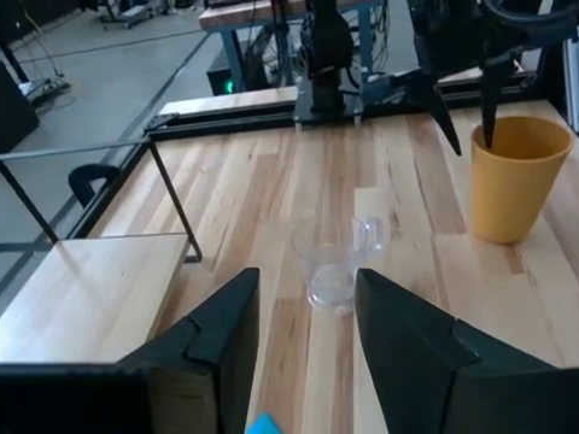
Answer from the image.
Q: What depth does the camera see the surface at (247, 233) at? [cm]
A: About 54.7 centimeters.
Q: what is the distance from camera to the surface at (389, 154) minus the distance to the surface at (128, 311)
[cm]
A: About 22.1 centimeters.
Q: Could you estimate how far the surface at (469, 344) is from the camera? [cm]
A: About 6.6 centimeters.
Q: What's the distance to the surface at (124, 39) from the camera position? [cm]
A: About 506.6 centimeters.
Q: Of the two, the surface at (285, 347) and the surface at (79, 97), which is closest to the camera?
A: The surface at (285, 347).
Q: What's the spatial distance between the surface at (247, 233) and the surface at (128, 311)? [cm]
A: About 19.3 centimeters.
